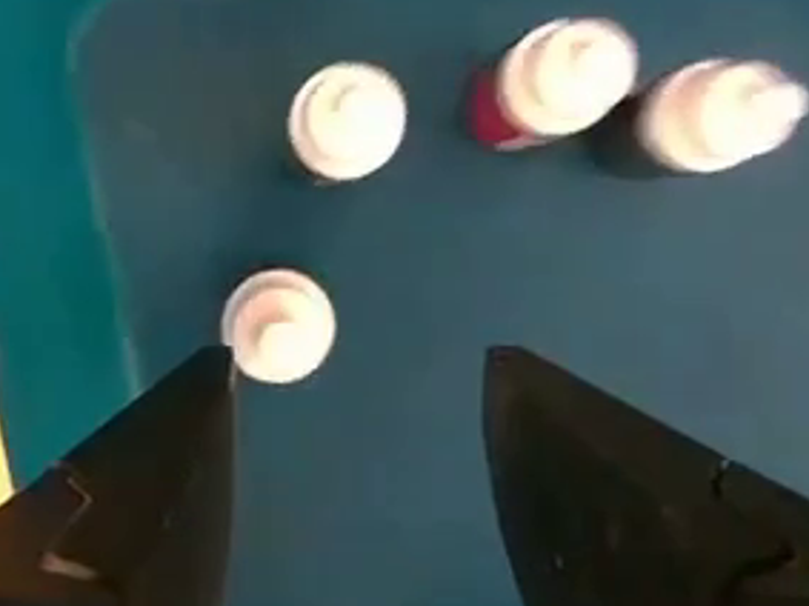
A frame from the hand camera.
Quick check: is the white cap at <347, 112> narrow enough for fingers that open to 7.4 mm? no
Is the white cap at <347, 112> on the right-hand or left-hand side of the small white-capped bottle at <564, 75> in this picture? left
